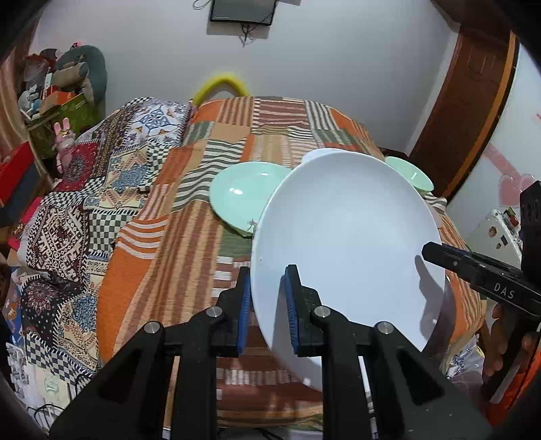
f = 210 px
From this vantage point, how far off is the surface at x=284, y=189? ~14.1 cm
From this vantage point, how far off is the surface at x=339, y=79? ~135.1 cm
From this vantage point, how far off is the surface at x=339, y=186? ~16.3 cm
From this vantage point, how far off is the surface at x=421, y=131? ~177.9 cm
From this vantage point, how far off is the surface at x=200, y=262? ~25.8 cm
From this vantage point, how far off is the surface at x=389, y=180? ~17.2 cm
